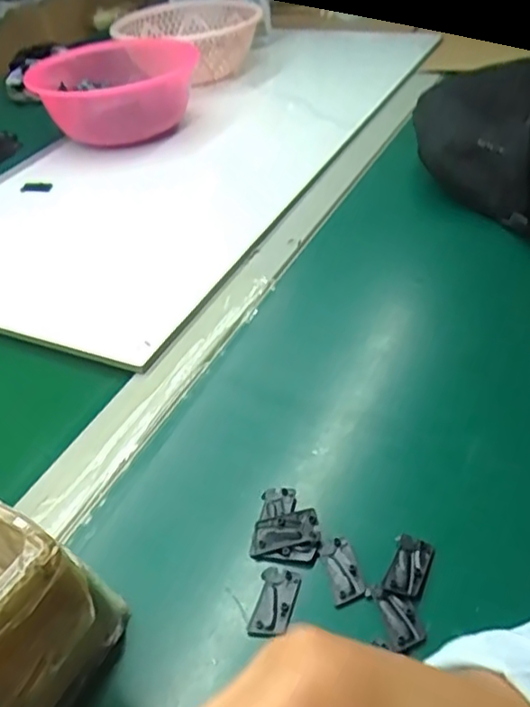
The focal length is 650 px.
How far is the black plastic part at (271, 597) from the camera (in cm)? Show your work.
Opposite edges: (284, 568), (265, 637)
Physical size ≈ 3.4 cm
Size in the image = √((284 − 265)² + (637 − 568)²) = 72 px
Depth = focal length × physical size / size in the image = 650 × 3.4 / 72 = 30.7 cm
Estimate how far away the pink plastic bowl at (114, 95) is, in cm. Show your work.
Opposite edges: (24, 85), (191, 80)
Physical size ≈ 19.8 cm
Size in the image = √((191 − 24)² + (85 − 80)²) = 167 px
Depth = focal length × physical size / size in the image = 650 × 19.8 / 167 = 77.1 cm
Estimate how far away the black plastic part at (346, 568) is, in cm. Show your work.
Opposite edges: (332, 539), (353, 602)
Physical size ≈ 3.2 cm
Size in the image = √((353 − 332)² + (602 − 539)²) = 66 px
Depth = focal length × physical size / size in the image = 650 × 3.2 / 66 = 31.5 cm
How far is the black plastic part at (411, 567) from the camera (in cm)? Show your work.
Opposite edges: (420, 539), (398, 596)
Physical size ≈ 2.9 cm
Size in the image = √((420 − 398)² + (596 − 539)²) = 61 px
Depth = focal length × physical size / size in the image = 650 × 2.9 / 61 = 30.9 cm
